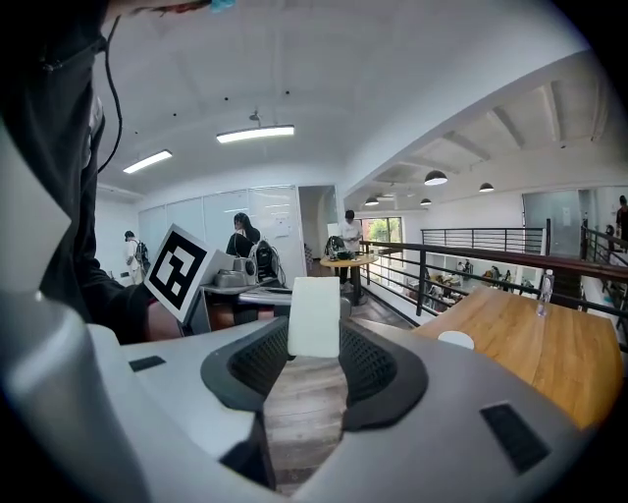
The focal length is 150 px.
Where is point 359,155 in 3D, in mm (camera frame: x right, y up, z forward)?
(837, 1703, 2433)

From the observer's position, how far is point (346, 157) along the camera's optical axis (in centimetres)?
296.7

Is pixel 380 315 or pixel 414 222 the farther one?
pixel 414 222

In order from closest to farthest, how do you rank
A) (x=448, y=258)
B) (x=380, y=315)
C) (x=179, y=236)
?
1. (x=179, y=236)
2. (x=380, y=315)
3. (x=448, y=258)

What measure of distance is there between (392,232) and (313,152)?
5660 mm

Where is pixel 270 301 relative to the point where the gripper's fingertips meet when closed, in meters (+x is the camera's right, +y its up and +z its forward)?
(-0.028, 0.010, 0.007)

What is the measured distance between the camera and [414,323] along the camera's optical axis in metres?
1.455

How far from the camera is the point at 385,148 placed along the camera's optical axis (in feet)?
5.587

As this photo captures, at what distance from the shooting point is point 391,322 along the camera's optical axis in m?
1.649

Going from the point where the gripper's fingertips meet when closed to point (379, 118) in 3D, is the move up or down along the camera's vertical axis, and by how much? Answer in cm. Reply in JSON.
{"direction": "up", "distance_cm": 193.0}

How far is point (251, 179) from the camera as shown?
292.2cm

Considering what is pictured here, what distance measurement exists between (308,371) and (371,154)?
2923 millimetres

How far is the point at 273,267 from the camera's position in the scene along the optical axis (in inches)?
59.34

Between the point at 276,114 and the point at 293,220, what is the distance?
2.133 metres

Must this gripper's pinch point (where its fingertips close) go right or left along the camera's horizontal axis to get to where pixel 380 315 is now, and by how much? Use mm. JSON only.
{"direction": "right", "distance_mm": 916}

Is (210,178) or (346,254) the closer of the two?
(346,254)

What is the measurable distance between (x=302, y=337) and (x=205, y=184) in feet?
12.711

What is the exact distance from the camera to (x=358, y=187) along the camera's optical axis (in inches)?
112.54

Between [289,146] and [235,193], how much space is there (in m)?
1.594

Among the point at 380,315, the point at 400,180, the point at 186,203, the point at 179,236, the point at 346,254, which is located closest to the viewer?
the point at 179,236

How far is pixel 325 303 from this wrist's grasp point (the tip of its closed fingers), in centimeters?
2.1

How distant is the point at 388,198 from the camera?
5.454 metres

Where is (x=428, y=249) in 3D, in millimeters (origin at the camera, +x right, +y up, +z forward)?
(1224, -13, 1369)

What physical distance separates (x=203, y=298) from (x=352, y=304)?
8.118 ft

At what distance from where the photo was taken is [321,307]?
0.331 ft

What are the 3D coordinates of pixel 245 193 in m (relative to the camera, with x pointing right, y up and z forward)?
(-1.481, 1.184, 2.943)
